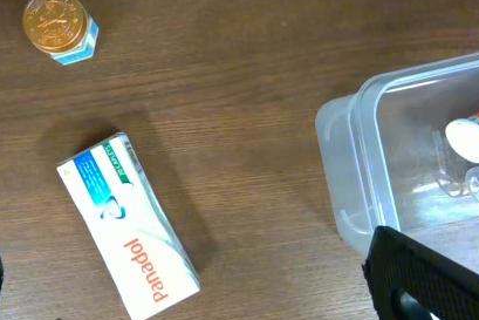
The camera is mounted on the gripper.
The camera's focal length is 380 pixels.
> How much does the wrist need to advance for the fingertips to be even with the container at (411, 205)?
16.2 cm
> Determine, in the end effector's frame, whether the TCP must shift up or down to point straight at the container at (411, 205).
down
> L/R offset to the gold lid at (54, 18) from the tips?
left: 8.4 cm
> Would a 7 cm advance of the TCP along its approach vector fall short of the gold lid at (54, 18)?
yes
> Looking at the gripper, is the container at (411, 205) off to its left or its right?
right
